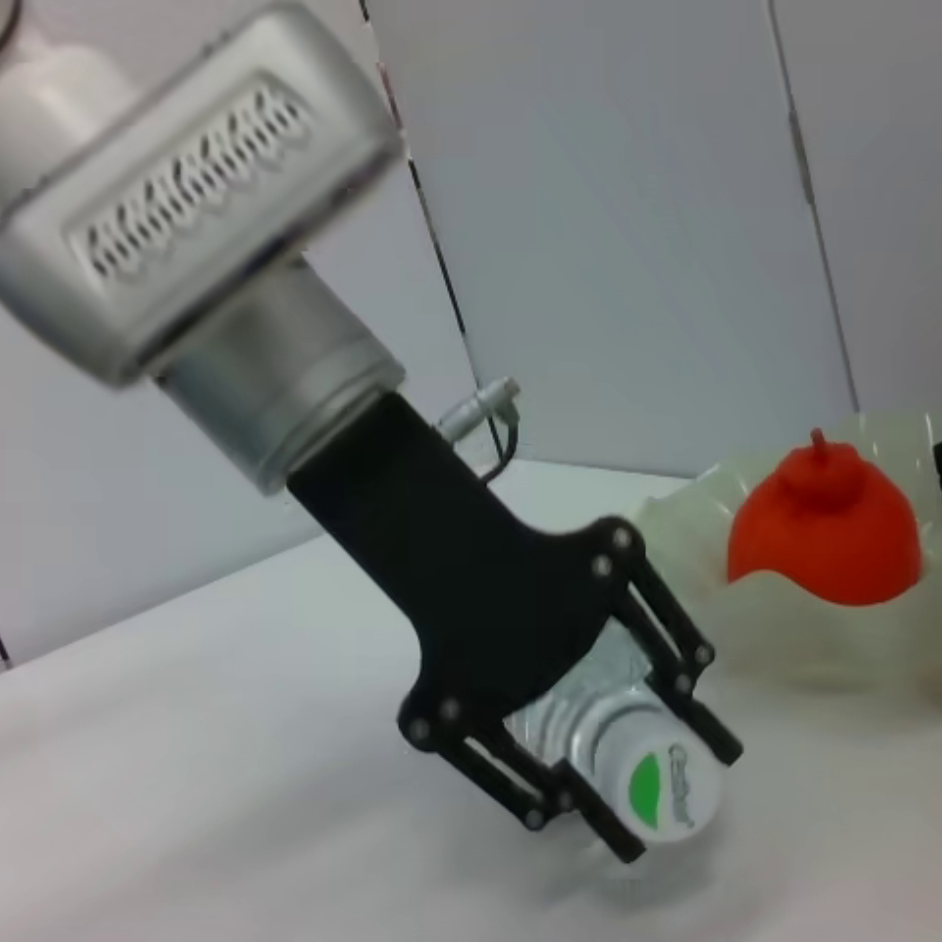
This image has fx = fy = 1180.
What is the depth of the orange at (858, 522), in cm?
50.7
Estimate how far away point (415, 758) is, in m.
0.51
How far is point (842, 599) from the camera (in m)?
0.50
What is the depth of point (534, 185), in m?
0.81
